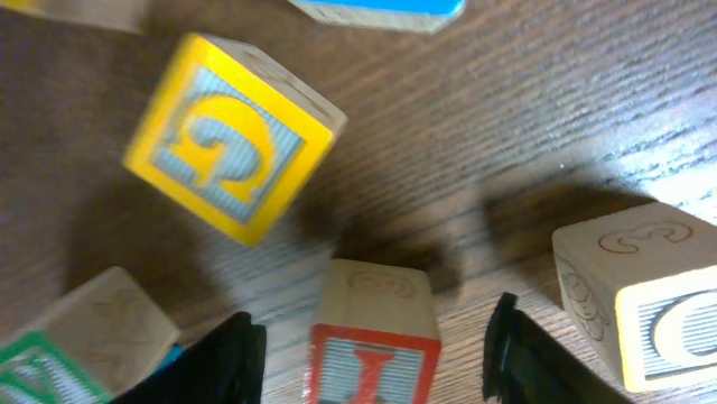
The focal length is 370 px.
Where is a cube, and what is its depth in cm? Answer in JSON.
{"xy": [238, 132], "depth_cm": 6.7}
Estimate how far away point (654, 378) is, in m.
0.081
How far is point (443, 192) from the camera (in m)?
0.100
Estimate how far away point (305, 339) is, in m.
0.083
